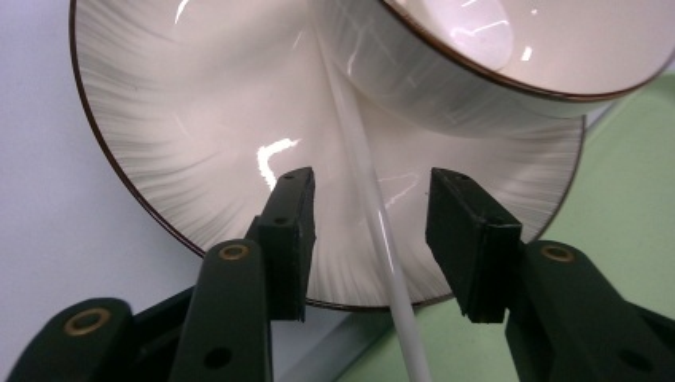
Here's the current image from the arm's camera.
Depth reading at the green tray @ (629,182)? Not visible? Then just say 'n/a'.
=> about 17.2 cm
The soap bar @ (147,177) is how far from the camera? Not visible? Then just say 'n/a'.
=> n/a
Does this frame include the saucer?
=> yes
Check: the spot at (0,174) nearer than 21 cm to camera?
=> yes
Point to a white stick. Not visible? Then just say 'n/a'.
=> (374,231)
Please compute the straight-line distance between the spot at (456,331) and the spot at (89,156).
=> about 14.9 cm
